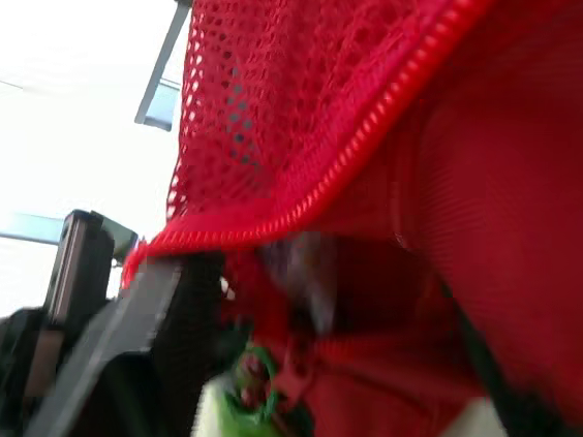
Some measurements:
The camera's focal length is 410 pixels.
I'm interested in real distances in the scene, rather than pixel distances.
- If I drew a straight line from the spot at [35, 355] to the spot at [319, 194], how long would it be?
- 12.3 cm
- How far off is the spot at [258, 97] from whoever took this picture?
- 10.4 cm
- Guess how far the spot at [50, 314] is from the lens.
- 14.3 cm
- Between the spot at [50, 314] and the spot at [16, 414], what's the distance?
- 3.3 cm
- Depth to the spot at [319, 194], please.
- 6.6 cm
